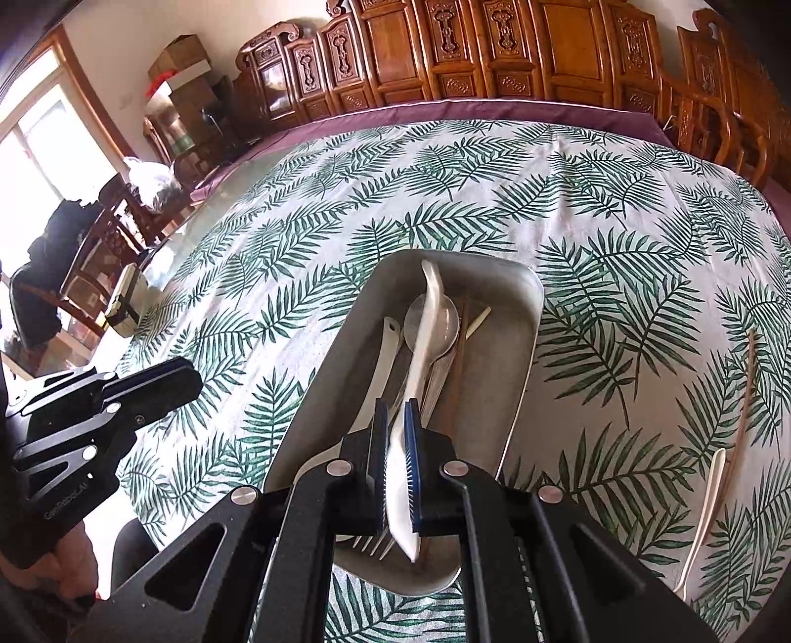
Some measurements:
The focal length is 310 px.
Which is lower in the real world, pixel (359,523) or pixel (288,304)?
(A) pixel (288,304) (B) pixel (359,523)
A
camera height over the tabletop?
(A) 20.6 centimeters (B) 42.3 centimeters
A
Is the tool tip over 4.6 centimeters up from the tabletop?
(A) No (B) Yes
B
